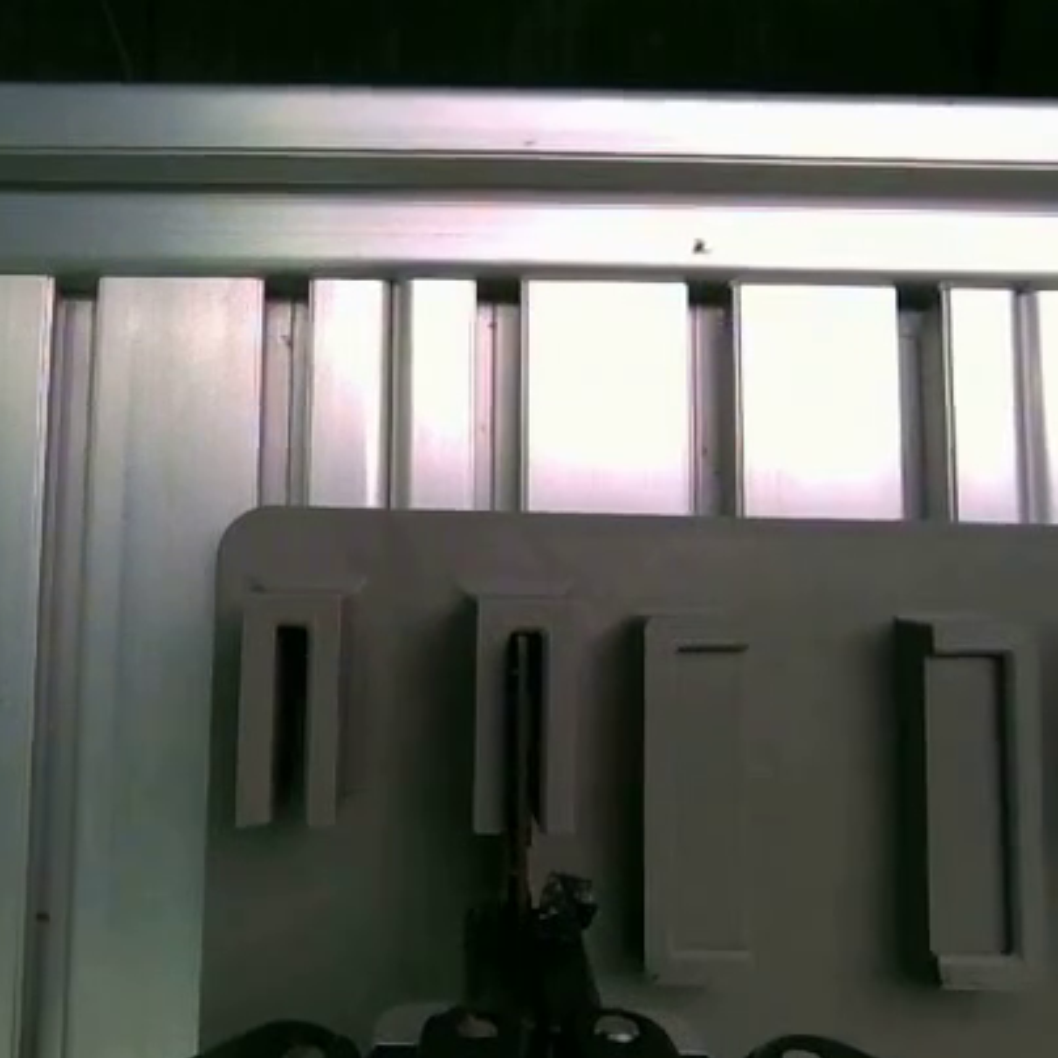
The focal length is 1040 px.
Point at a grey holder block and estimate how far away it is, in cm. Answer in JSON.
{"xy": [970, 708], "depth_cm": 17.1}
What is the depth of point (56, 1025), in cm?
18.1
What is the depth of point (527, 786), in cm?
16.0
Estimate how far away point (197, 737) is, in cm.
18.3
